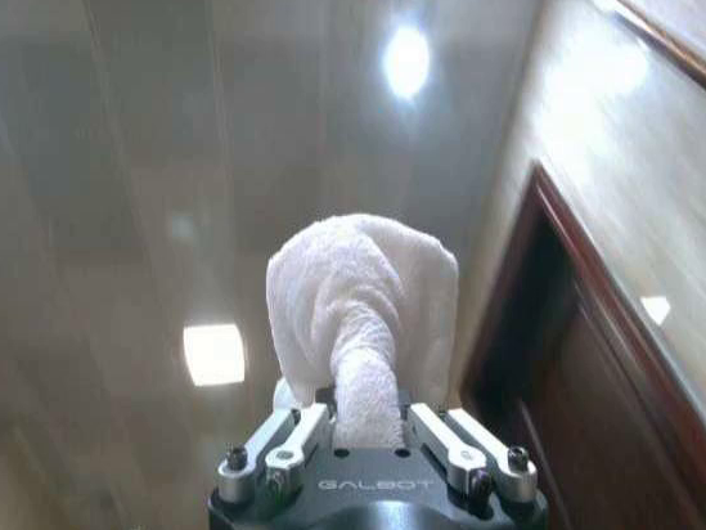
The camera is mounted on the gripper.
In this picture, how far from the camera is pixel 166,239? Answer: 1.36 meters
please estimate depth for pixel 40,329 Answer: 1.45 meters
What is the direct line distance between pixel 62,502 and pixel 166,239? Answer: 1.39 meters
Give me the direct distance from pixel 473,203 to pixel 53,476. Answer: 2.07 meters
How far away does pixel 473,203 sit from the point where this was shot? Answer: 1.50 meters
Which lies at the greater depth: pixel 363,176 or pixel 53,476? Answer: pixel 53,476
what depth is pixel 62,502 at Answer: 1.99 meters
